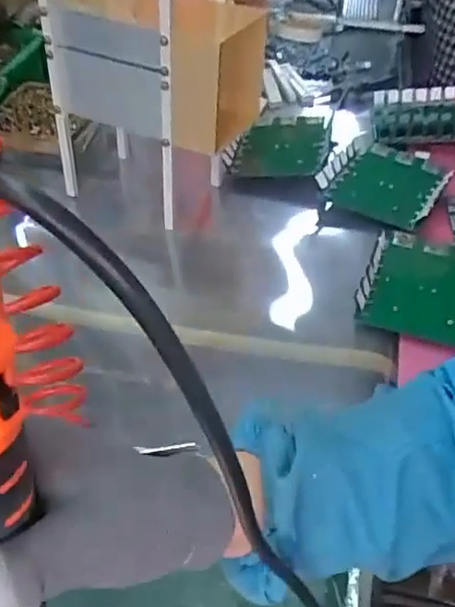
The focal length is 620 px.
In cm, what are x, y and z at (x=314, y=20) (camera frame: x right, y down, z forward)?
(18.4, -59.3, 141.0)

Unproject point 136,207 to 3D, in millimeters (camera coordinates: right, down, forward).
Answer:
(-126, -130, 882)

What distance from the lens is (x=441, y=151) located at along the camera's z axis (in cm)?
97.7

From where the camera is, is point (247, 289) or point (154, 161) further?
point (154, 161)

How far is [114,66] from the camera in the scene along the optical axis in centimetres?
75.3

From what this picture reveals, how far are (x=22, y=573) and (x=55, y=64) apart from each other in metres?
0.708

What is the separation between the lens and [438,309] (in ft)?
2.318

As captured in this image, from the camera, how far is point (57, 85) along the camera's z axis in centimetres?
80.2

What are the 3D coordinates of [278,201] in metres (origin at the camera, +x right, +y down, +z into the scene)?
(0.073, -0.144, 0.926)

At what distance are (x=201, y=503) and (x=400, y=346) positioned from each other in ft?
1.544

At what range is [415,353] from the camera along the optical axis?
0.671m

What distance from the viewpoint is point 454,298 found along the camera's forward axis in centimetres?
72.3

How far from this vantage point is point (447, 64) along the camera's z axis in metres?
1.376

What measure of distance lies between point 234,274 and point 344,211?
0.640 ft

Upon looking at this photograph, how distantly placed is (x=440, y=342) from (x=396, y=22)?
1038mm

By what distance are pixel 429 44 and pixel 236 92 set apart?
78.5cm

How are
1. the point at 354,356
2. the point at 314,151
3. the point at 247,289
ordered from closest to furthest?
the point at 354,356, the point at 247,289, the point at 314,151

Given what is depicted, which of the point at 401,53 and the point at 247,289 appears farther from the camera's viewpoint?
the point at 401,53

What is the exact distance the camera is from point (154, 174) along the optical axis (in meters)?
0.976

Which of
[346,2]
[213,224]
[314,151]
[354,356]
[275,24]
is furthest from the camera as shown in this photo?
[346,2]

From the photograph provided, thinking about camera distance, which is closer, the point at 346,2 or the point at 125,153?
the point at 125,153

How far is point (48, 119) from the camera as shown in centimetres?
101.1

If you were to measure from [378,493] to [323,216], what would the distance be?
64.2 cm
